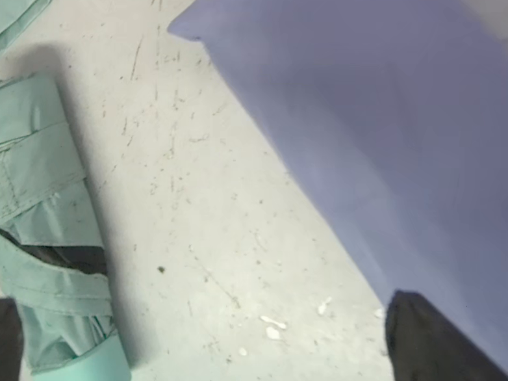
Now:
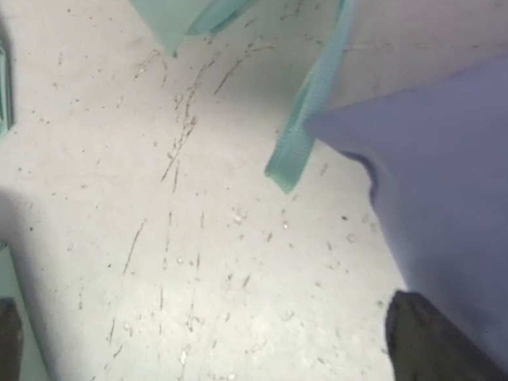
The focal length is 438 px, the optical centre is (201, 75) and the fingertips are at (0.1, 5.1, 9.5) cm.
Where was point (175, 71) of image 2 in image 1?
out of view
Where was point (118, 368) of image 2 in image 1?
[130, 154]
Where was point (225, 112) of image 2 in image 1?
out of view
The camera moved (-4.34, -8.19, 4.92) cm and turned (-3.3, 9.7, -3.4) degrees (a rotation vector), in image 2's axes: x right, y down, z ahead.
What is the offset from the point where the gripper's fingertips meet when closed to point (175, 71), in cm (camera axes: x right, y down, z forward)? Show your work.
Match in image 1: out of view, so can't triangulate
Depth by eye ≈ 15.2 cm
Right of the camera = (x - centre x) · depth / focal length = (175 - 201) · 15.2 / 438 = -0.9 cm
Down from the camera = (y - centre y) · depth / focal length = (71 - 75) · 15.2 / 438 = -0.1 cm
Offset = (right, down, depth) - fingertips = (-0.9, -0.1, 15.2) - (0.1, 5.1, 9.5) = (-1.0, -5.2, 5.7) cm
Between the fingers? no
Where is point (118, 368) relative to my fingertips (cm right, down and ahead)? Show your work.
Match in image 1: (130, 154)
Lens distortion: small
With the camera's turn undone = (130, 154) rotated by (3.3, -9.7, 3.4) degrees = (48, 124)
Shift in y = 124 - 368 = -244 px
Pixels from centre = 124 - 75 = 49 px
Depth = (focal length · move down - pixels from centre · move ahead) / shift = (438 · (-8.19) - 49 · 4.92) / (-244) = (-3587.22 - 241.08) / (-244) = -3828.3 / (-244) = 15.7 cm
Right of the camera ≈ -3.0 cm
Down from the camera ≈ 9.8 cm
Offset = (right, down, depth) - fingertips = (-3.0, 9.8, 15.7) - (0.1, 5.1, 9.5) = (-3.1, 4.7, 6.2) cm
Between the fingers? no
